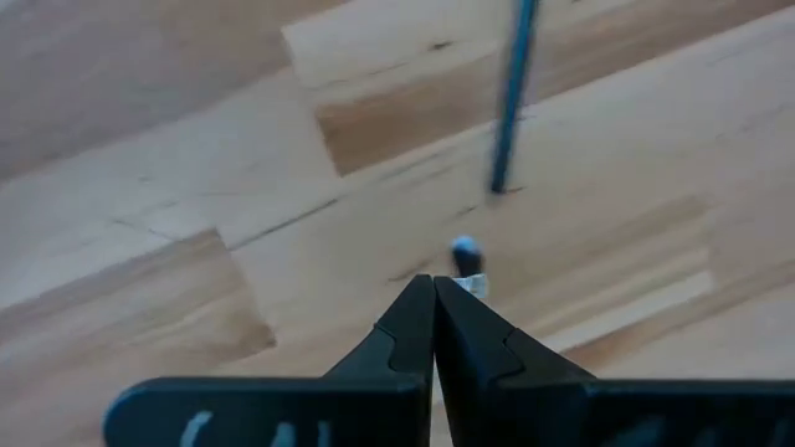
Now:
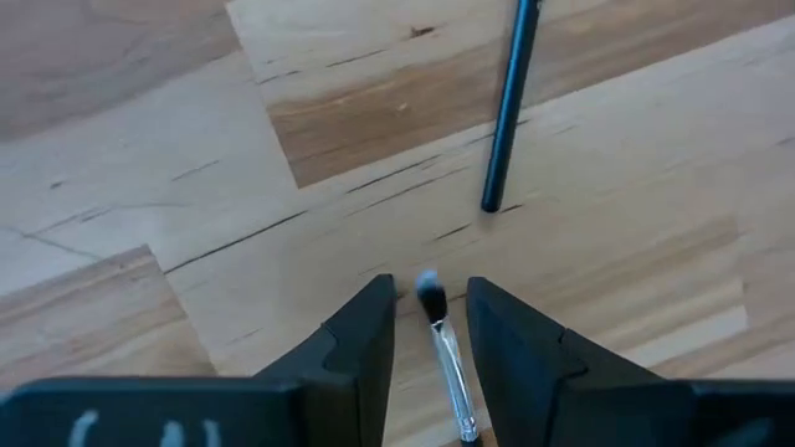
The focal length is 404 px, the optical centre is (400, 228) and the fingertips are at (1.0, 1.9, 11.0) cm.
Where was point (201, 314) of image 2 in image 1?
[261, 285]
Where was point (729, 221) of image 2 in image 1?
[696, 199]
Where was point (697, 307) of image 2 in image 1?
[670, 272]
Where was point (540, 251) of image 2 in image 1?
[539, 225]
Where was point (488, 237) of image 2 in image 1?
[496, 215]
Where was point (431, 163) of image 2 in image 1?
[448, 153]
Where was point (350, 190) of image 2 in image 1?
[383, 177]
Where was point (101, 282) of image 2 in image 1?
[176, 259]
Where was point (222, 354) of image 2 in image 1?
[278, 318]
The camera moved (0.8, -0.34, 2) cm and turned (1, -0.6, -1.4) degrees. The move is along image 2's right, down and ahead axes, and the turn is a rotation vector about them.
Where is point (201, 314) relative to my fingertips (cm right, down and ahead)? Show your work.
Match in image 1: (261, 285)
Lens distortion: small
With the camera's turn undone = (261, 285) rotated by (-1, 0.6, 1.4) degrees = (264, 289)
Disparity in x = 264 - 201 = 63 px
Pixels from centre = 264 - 400 = -136 px
Depth = (focal length * move right - pixels from centre * move ahead) / disparity = (404 * 0.8 - (-136) * 2) / 63 = (323.2 - (-272)) / 63 = 595.2 / 63 = 9.4 cm
Right of the camera = (x - centre x) * depth / focal length = (201 - 400) * 9.4 / 404 = -4.6 cm
Down from the camera = (y - centre y) * depth / focal length = (314 - 228) * 9.4 / 404 = 2.0 cm
Offset = (right, down, depth) - fingertips = (-4.6, 2.0, 9.4) - (1.0, 1.9, 11.0) = (-5.6, 0.1, -1.6) cm
Would the fingertips close on that exact spot? no
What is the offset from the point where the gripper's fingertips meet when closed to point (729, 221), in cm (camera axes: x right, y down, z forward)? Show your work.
Match in image 1: (696, 199)
Lens distortion: small
With the camera's turn undone = (696, 199) rotated by (-1, 0.6, 1.4) degrees = (703, 213)
Disparity in x = 703 - 729 = -26 px
Pixels from centre = 703 - 400 = 303 px
Depth = (focal length * move right - pixels from centre * move ahead) / disparity = (404 * 0.8 - 303 * 2) / (-26) = (323.2 - 606) / (-26) = -282.8 / (-26) = 10.9 cm
Right of the camera = (x - centre x) * depth / focal length = (729 - 400) * 10.9 / 404 = 8.9 cm
Down from the camera = (y - centre y) * depth / focal length = (221 - 228) * 10.9 / 404 = -0.2 cm
Offset = (right, down, depth) - fingertips = (8.9, -0.2, 10.9) - (1.0, 1.9, 11.0) = (7.9, -2.1, -0.1) cm
Would the fingertips close on that exact spot? no
